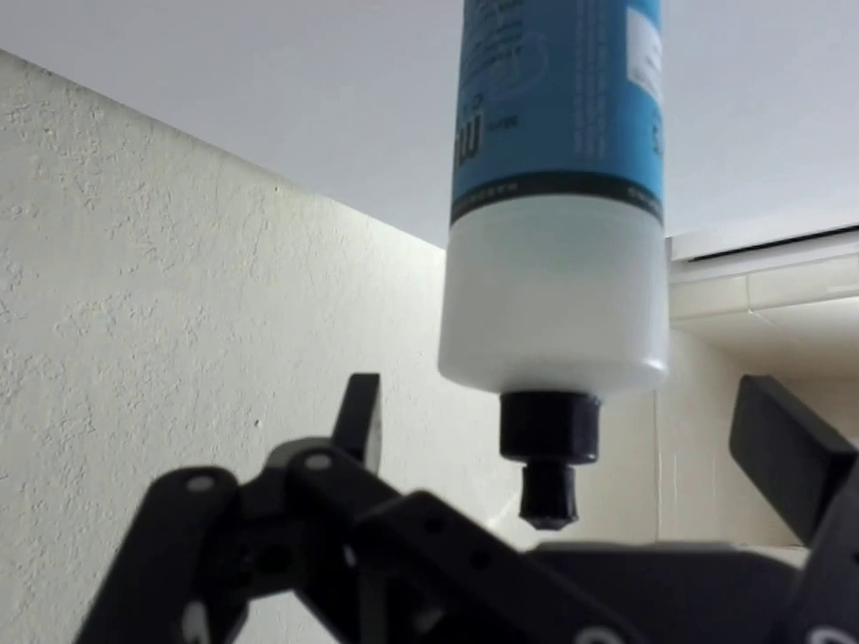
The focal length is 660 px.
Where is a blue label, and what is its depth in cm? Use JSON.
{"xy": [559, 97], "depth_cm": 17.3}
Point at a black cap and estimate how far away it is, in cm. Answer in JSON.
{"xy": [549, 430], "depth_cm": 16.8}
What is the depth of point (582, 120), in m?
0.171
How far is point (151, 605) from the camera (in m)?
0.082
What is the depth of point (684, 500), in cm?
109.0
